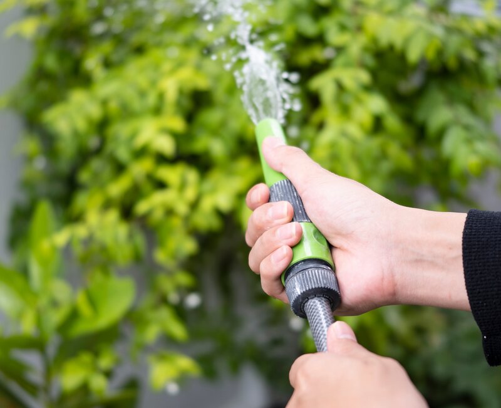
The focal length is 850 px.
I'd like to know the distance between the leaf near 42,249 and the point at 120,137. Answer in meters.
0.165
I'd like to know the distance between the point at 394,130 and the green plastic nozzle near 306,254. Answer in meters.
0.439
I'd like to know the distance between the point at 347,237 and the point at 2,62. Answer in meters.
0.813
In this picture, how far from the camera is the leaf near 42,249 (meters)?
1.032
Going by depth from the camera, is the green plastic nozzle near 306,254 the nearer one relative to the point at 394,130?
yes
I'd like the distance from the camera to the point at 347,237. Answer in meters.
0.644
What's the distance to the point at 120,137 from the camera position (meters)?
1.053
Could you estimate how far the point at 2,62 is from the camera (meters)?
1.281
